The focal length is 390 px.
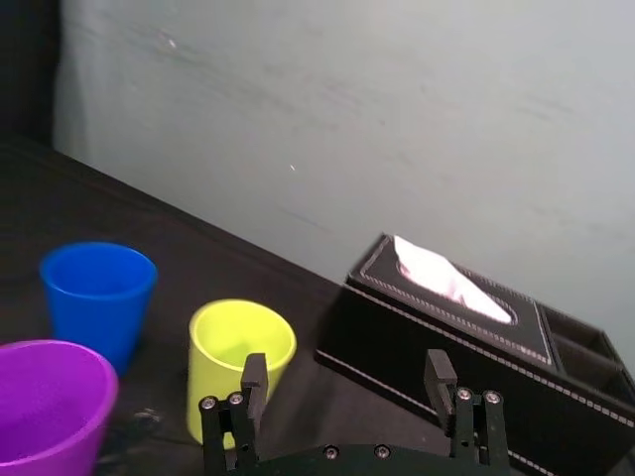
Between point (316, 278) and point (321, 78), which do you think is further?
point (321, 78)

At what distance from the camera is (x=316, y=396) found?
0.32m

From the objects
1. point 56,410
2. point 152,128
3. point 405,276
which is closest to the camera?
point 56,410

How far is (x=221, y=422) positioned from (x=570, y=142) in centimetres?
62.6

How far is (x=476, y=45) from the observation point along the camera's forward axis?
1.900ft

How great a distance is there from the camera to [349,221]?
73.4cm

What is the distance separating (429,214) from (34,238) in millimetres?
557

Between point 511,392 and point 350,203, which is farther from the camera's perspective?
point 350,203

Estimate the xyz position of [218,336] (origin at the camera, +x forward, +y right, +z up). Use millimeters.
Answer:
(264, -69, -63)

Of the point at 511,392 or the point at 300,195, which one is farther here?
the point at 300,195

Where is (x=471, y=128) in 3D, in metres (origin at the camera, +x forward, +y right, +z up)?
(0.614, 0.237, 0.183)

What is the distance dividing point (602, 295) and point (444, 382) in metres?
0.61

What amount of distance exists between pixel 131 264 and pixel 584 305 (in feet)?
2.21

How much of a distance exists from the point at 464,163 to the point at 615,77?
0.725ft

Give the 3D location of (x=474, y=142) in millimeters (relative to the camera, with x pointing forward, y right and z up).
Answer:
(618, 244, 162)

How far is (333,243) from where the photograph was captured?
2.492 feet

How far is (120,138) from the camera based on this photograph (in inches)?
34.55

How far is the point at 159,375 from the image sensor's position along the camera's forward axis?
0.29 m

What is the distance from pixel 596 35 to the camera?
52.5 cm

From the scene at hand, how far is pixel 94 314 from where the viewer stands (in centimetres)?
23.2

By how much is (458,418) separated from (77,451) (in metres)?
0.15

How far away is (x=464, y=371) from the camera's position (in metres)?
0.30

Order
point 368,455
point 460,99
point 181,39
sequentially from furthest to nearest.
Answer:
point 181,39 → point 460,99 → point 368,455
